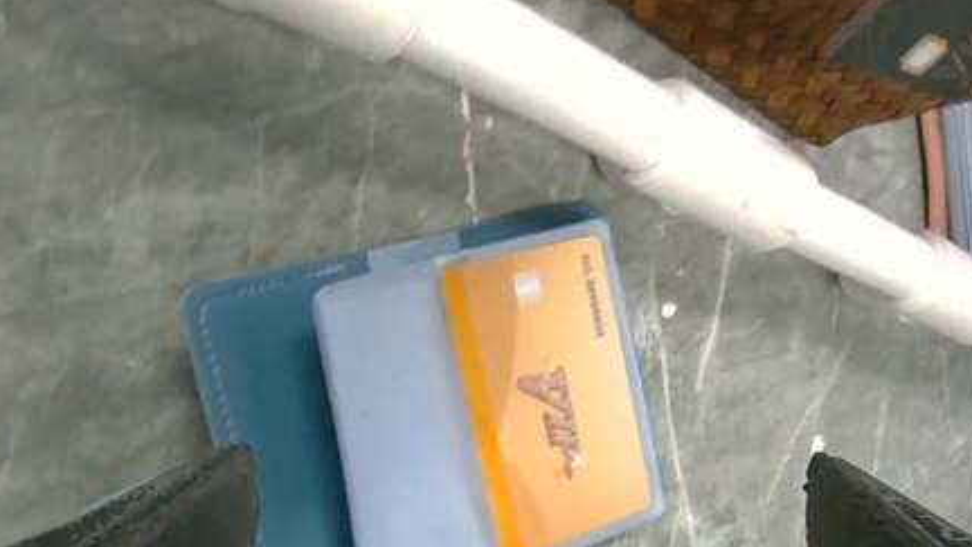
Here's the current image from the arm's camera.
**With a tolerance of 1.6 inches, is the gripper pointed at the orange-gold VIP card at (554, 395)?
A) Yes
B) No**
B)

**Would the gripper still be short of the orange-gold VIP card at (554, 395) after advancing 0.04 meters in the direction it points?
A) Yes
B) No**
A)

